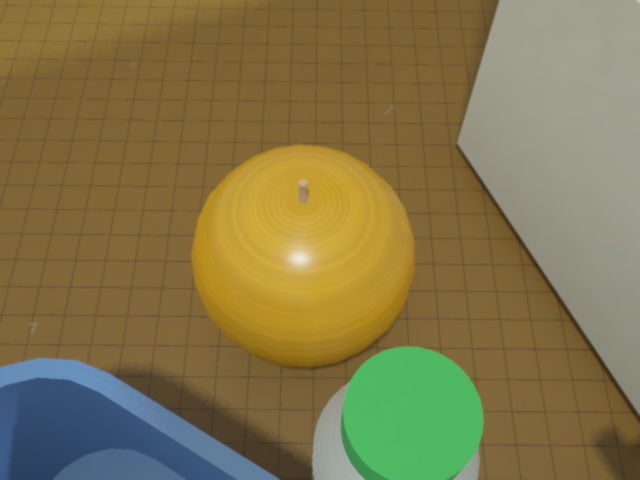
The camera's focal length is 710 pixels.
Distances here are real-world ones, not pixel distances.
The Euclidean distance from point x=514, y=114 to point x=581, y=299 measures 2.9 inches.
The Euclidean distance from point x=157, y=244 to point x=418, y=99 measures 5.5 inches.
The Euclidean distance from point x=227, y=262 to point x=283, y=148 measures 1.9 inches.
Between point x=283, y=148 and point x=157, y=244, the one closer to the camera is point x=283, y=148.
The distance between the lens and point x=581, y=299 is 10.4 inches.
